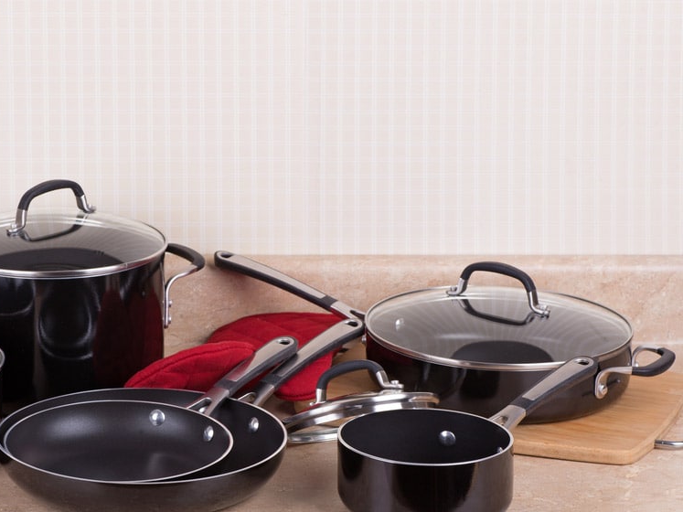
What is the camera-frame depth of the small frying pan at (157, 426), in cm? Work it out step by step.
Edge pixels: (3, 443), (295, 353)
Real size across the view ≈ 30.2 cm
Apparent size = √((295 - 3)² + (443 - 353)²) = 306 px
Focal length ≈ 2420 px
Distance = focal length × real size / apparent size = 2420 × 30.2 / 306 = 238.8 cm
